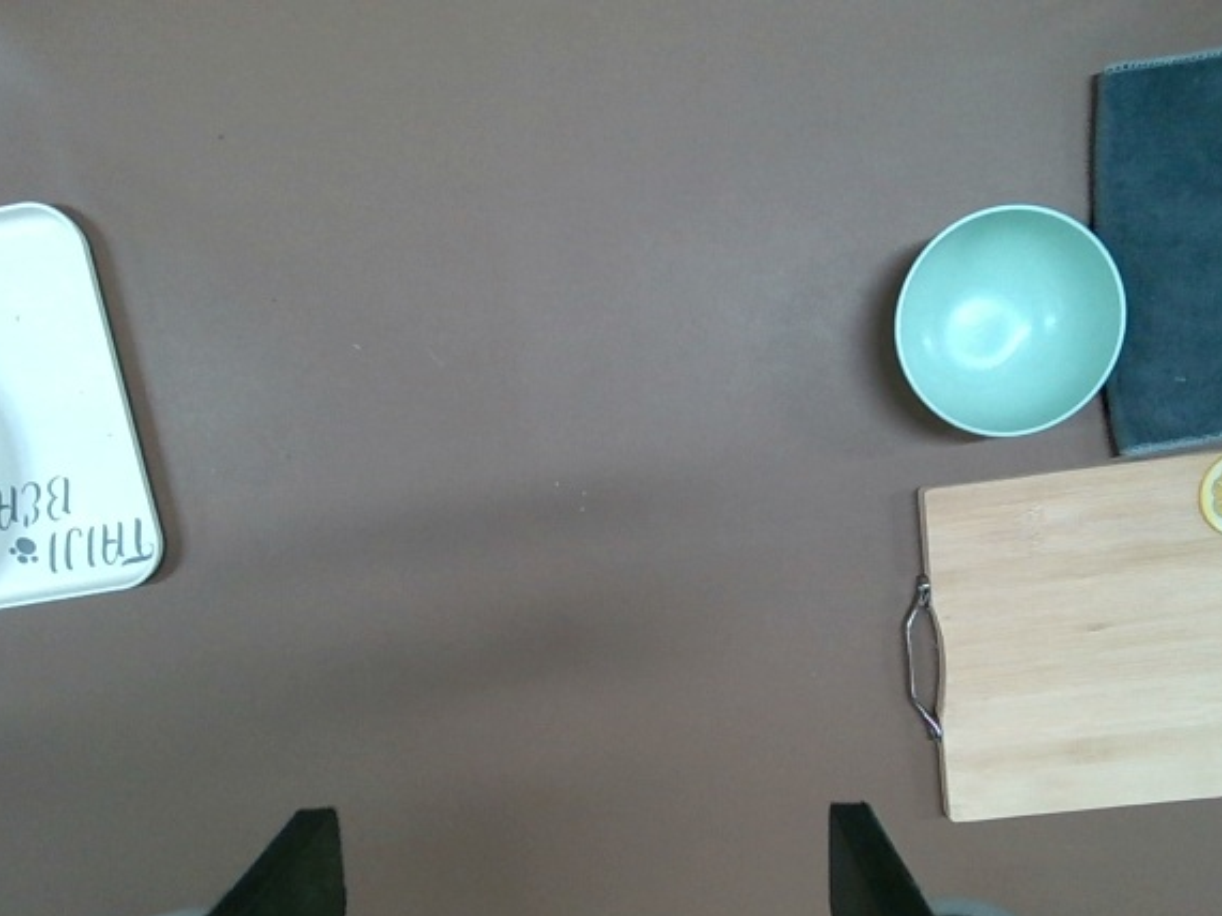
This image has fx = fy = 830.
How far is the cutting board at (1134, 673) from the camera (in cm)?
57.9
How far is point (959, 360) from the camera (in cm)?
52.9
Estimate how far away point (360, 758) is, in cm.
60.1
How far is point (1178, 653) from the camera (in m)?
0.548
